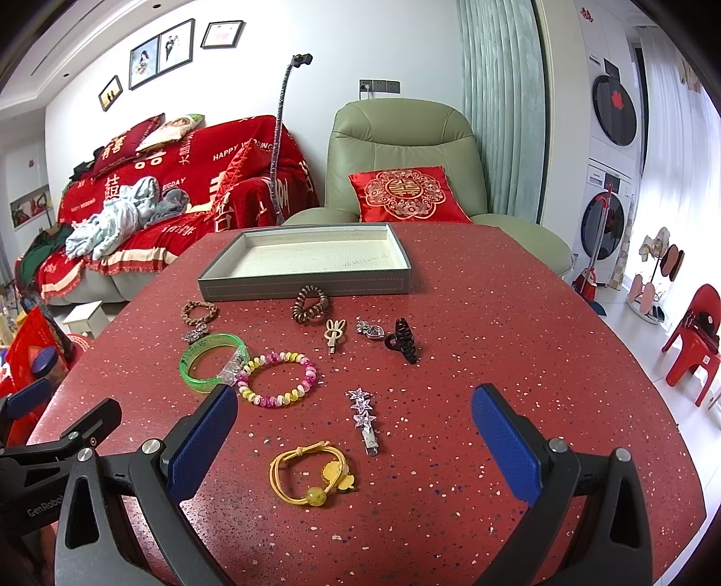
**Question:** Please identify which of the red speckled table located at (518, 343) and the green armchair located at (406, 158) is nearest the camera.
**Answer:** The red speckled table, it seems.

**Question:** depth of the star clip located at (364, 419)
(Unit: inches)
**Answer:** The camera is 7.7 inches from the star clip located at (364, 419).

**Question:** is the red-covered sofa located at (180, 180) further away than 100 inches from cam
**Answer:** No.

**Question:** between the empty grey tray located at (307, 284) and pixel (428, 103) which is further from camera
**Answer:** It would be pixel (428, 103).

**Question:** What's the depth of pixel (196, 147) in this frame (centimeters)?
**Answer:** Around 130.5 centimeters.

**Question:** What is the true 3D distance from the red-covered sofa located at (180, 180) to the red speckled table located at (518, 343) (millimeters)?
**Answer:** About 1865 millimeters apart.

